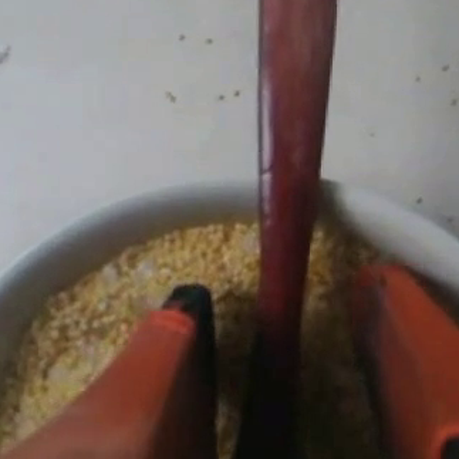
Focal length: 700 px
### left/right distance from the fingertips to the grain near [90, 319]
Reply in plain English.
Maybe 3.8 centimeters to the left.

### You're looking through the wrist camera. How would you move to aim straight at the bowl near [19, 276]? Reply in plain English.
Move 4.9 centimeters to the left and 0.7 centimeters up.

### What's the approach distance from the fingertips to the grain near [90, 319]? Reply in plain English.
Roughly 1.1 centimeters ahead of the tips.

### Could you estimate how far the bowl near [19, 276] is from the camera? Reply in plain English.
Around 12.7 centimeters.

